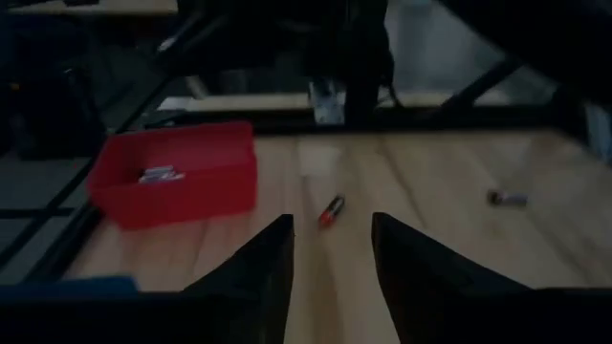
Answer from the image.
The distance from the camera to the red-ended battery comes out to 15 inches.
